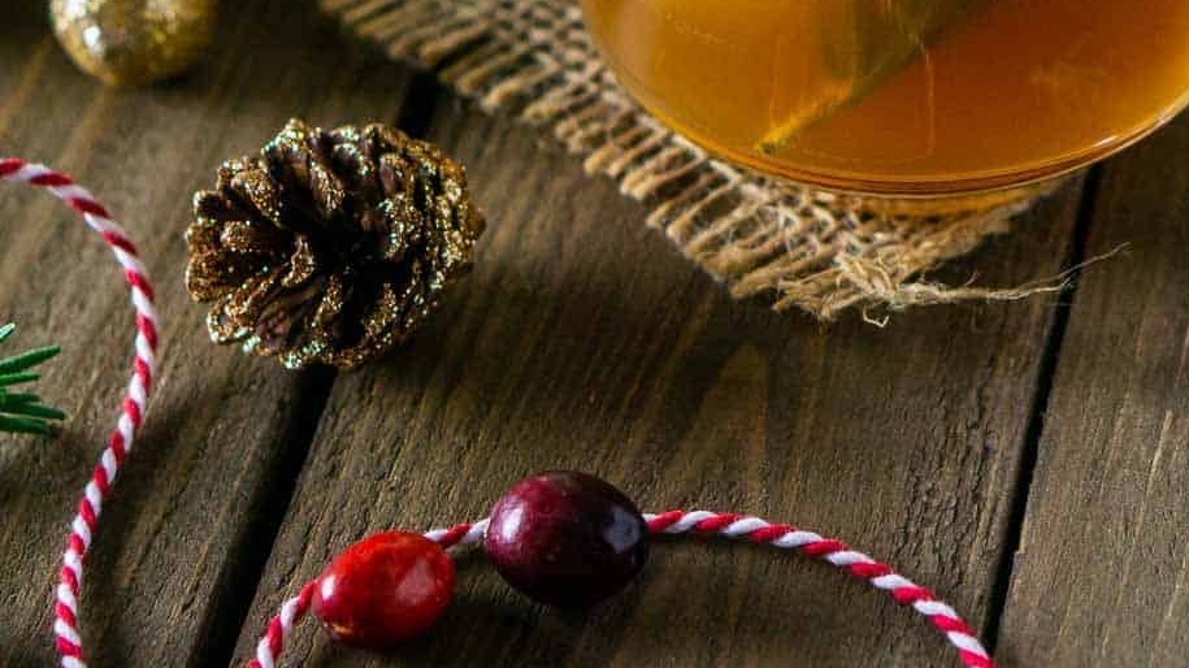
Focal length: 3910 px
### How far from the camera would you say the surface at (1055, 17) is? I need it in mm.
It's 501 mm away.

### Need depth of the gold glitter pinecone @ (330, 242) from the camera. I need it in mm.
I'd say 519 mm.

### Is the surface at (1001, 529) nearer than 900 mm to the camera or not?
Yes.

